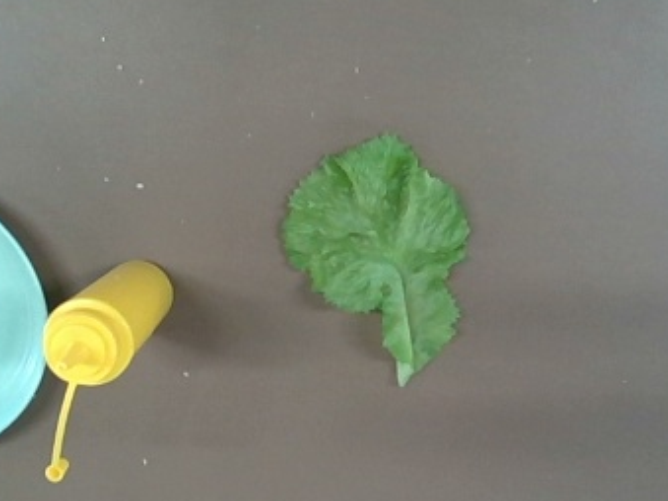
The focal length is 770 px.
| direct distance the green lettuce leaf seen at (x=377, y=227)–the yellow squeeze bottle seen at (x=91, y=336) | 0.22 m |
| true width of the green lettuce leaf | 0.14 m |
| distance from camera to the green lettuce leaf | 0.52 m |
